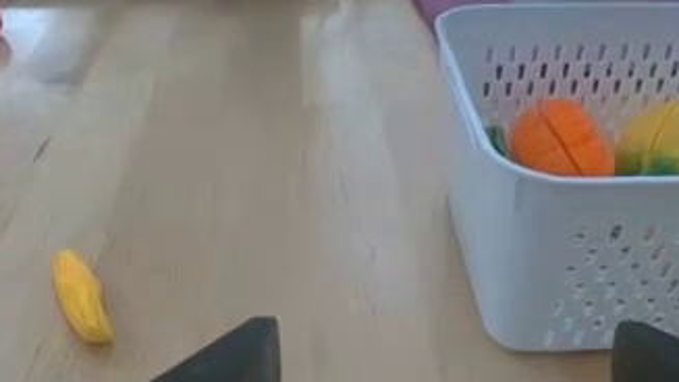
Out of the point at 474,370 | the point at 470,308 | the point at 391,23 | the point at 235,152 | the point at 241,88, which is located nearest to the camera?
the point at 474,370

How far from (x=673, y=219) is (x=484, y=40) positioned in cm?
14.6

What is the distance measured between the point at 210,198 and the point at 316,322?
108 millimetres

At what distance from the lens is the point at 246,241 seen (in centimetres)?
32.3

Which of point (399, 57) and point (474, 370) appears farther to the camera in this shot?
point (399, 57)

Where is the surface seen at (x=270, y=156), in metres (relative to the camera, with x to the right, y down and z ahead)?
(-0.038, -0.018, 0.385)

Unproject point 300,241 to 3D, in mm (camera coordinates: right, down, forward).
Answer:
(-18, 25, 322)

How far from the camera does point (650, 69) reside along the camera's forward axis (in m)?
0.339

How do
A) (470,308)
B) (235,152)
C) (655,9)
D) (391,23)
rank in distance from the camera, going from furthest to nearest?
(391,23) → (235,152) → (655,9) → (470,308)

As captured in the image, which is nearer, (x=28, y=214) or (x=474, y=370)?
(x=474, y=370)

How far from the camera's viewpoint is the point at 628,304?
23.4 centimetres

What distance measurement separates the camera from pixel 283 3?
600 mm

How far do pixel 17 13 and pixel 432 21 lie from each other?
1.120ft

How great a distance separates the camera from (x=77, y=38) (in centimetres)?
53.4

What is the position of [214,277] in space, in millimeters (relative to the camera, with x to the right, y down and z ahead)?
(-55, 39, 302)

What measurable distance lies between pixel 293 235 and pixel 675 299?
0.171 m

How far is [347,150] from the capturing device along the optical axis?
390 mm

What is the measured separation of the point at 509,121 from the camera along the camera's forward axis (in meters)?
0.347

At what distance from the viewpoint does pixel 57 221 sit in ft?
1.114

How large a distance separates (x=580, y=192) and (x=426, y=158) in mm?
182

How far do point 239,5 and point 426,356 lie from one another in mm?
425

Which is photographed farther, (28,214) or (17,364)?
(28,214)

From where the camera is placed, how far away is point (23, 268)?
0.308 metres
